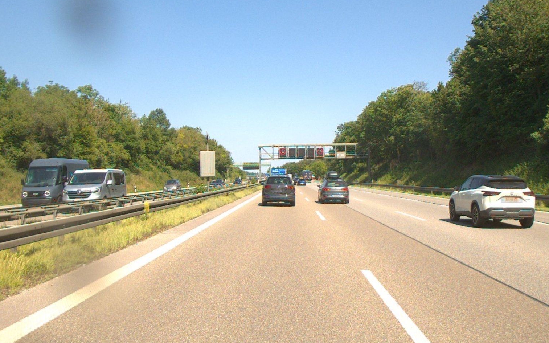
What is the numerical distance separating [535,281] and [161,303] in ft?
18.2

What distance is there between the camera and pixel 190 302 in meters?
7.23

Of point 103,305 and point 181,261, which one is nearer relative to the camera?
point 103,305

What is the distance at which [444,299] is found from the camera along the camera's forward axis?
7.32 meters

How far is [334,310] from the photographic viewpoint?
22.5ft

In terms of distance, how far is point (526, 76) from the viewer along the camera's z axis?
158 feet

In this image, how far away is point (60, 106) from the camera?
73900 millimetres

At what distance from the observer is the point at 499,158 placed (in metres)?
55.0

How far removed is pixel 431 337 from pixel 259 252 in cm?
676

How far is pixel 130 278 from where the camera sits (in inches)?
353

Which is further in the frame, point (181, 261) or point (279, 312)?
point (181, 261)

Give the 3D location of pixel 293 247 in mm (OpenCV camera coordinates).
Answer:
(429, 1611, 13016)

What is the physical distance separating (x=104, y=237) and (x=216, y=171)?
28495mm

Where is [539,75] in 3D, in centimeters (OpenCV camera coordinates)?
(2243, -777, 4884)

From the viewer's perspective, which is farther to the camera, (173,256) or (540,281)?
(173,256)

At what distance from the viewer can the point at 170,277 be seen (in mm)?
9138

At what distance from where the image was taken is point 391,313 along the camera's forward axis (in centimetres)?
664

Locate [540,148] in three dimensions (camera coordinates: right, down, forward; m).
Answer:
(21.06, -1.71, 45.48)

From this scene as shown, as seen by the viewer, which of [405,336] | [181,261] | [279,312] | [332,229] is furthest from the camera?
[332,229]

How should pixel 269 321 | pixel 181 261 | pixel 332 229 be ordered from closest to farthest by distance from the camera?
pixel 269 321 < pixel 181 261 < pixel 332 229

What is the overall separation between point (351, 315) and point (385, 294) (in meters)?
1.31

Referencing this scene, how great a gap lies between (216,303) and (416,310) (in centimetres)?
239

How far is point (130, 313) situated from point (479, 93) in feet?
178
